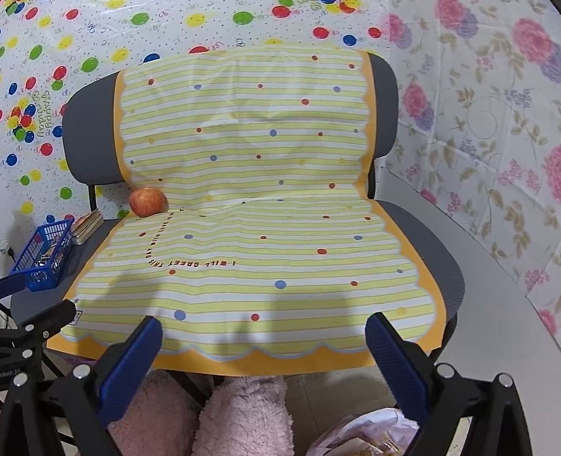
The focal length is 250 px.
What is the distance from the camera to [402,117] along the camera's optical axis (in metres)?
0.694

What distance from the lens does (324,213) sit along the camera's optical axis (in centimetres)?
49.8

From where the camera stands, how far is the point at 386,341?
3.38 inches

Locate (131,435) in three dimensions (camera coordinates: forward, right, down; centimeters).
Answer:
(23.6, -22.4, 31.4)

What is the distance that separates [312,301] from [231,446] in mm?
223

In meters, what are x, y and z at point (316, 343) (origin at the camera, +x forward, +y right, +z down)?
(0.266, 0.043, 0.131)

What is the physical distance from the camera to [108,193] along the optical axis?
2.118ft

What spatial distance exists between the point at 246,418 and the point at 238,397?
3.9cm

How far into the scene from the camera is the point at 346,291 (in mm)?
317

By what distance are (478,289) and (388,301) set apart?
0.426 meters

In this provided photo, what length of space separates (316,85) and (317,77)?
2.0cm

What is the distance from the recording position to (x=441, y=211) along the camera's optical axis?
61.6 cm

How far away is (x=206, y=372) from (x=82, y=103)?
656 millimetres

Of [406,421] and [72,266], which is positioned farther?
[72,266]

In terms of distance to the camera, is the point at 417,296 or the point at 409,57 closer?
the point at 417,296

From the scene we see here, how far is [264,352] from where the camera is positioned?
0.263 meters

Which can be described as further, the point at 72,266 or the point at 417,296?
the point at 72,266

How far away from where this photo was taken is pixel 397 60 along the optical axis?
61.6 cm

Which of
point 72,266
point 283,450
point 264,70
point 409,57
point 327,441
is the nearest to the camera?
point 283,450

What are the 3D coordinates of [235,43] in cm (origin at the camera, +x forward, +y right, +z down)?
(53.2, -10.7, -49.3)

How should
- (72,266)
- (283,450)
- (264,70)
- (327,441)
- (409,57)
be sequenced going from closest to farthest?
1. (283,450)
2. (327,441)
3. (72,266)
4. (264,70)
5. (409,57)

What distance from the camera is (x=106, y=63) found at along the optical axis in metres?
0.443

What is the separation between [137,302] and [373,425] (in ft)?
1.419
